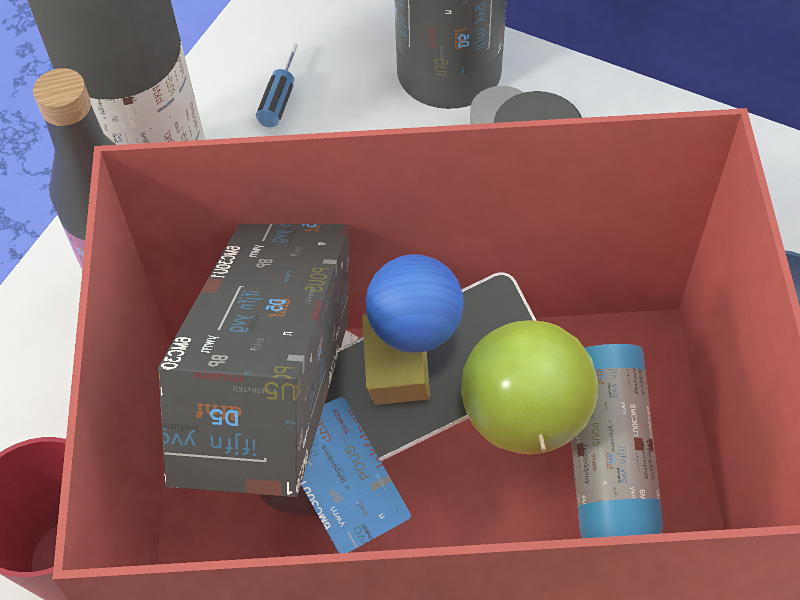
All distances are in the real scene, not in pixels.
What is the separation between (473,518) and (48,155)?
1.586 metres

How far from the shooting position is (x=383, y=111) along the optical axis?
101.3 centimetres

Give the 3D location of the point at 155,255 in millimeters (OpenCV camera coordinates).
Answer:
(-160, -29, 808)

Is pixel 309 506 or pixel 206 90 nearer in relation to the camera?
pixel 309 506

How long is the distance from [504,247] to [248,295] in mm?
206

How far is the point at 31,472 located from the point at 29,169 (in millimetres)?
1508

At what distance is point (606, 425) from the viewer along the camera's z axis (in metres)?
0.748

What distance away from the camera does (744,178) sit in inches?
28.37

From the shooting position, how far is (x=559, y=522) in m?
0.819

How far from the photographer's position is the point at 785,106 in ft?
3.617

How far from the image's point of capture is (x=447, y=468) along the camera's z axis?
841 mm

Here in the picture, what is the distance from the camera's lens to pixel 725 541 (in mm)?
587

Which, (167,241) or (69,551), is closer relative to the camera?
(69,551)

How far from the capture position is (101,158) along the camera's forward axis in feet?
2.351

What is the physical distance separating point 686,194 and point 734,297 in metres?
0.074

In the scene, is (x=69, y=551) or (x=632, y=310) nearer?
(x=69, y=551)

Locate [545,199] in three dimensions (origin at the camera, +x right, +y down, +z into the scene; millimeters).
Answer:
(92, -63, 780)

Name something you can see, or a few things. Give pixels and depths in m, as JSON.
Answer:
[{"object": "card", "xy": [349, 482], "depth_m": 0.745}, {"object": "bottle", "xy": [617, 450], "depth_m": 0.743}]
